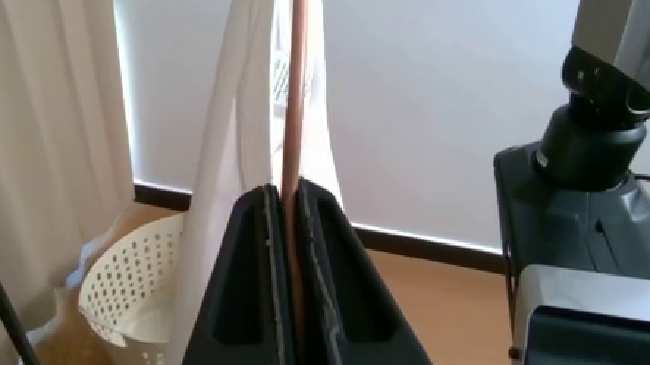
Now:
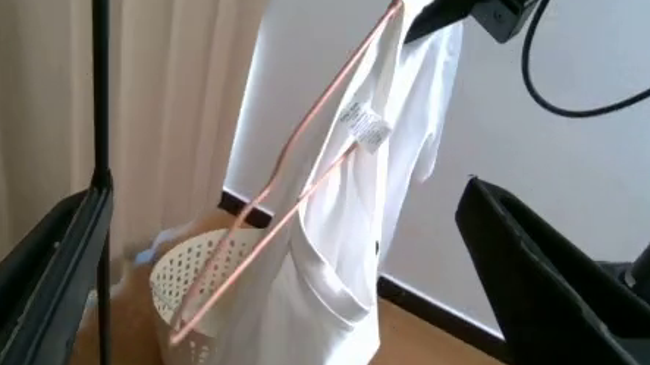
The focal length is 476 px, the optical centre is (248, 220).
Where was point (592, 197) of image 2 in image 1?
[486, 85]
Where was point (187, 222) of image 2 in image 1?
[108, 227]
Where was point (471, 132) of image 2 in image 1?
[358, 54]
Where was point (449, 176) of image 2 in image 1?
[351, 104]
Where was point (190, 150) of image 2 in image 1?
[82, 153]
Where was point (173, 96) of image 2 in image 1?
[41, 101]
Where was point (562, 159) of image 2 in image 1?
[450, 56]
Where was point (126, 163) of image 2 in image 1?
[13, 189]
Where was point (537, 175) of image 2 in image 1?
[432, 78]
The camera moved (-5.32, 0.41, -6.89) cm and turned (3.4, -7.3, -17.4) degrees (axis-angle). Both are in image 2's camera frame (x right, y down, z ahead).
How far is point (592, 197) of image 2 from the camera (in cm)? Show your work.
Same point in image 1: (486, 85)
Lens distortion: small
Corrected for the turn = (486, 85) rotated by (-3.4, 7.3, 17.4) degrees = (592, 197)
Shift in x = 592 - 592 = 0 px, too small to triangulate
Depth ~ 115.9 cm
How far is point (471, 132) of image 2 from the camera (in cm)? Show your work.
Same point in image 1: (358, 54)
Lens distortion: small
Corrected for the turn = (358, 54) rotated by (-3.4, 7.3, 17.4) degrees = (463, 129)
Shift in x = 463 - 471 = -8 px, too small to triangulate
Depth ~ 125.6 cm
